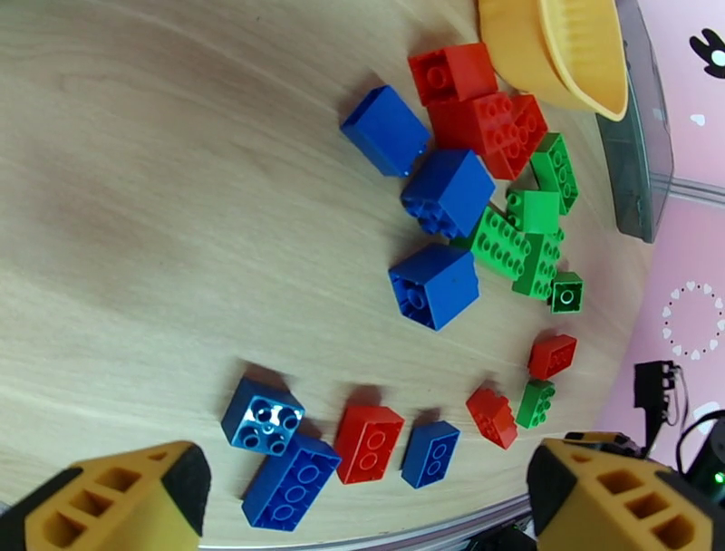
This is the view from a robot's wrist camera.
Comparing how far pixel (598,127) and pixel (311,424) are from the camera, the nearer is pixel (311,424).
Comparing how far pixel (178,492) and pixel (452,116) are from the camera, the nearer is pixel (178,492).
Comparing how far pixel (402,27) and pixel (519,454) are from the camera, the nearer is pixel (402,27).
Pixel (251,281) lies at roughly 6.9 in from the camera.
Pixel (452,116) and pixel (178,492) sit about 8.3 in from each other.
